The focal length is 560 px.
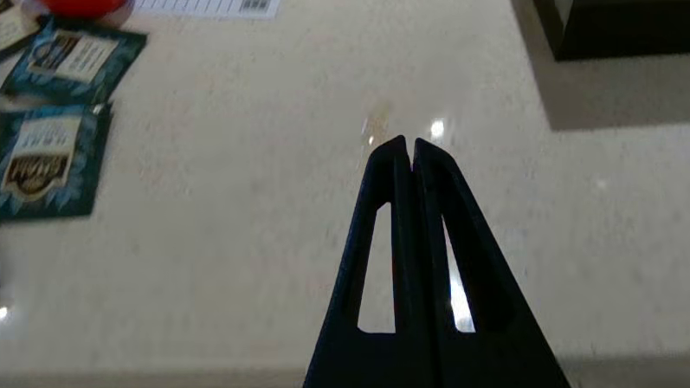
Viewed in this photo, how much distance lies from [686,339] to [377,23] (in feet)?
0.87

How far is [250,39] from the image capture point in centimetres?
38.7

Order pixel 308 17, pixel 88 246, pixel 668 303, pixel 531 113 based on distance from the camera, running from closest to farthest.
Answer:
pixel 668 303 < pixel 88 246 < pixel 531 113 < pixel 308 17

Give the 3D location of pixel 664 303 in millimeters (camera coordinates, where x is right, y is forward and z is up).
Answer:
(151, 263, -52)

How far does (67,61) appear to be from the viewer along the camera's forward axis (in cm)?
36.3

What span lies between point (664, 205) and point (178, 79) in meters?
0.29

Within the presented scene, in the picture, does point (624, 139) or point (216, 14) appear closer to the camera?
point (624, 139)

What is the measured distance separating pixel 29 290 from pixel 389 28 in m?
0.27

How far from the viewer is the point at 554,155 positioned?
31.7cm

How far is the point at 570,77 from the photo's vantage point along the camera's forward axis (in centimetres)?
35.1

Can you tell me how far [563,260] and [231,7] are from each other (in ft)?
0.94

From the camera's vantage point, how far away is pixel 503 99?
34.3cm

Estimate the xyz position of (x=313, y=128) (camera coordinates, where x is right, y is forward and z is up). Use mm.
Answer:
(-18, 337, 39)

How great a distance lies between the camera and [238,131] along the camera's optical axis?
33.8 cm

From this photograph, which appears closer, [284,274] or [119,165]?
[284,274]

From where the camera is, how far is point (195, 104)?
35.2 cm

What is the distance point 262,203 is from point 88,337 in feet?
0.34

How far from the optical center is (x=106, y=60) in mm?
367

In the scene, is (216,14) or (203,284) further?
(216,14)

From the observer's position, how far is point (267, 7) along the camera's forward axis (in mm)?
408

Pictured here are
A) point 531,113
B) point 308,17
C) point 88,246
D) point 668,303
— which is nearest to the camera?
point 668,303

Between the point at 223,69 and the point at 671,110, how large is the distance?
0.28 meters

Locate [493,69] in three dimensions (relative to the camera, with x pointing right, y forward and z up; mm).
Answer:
(95, 359, 79)
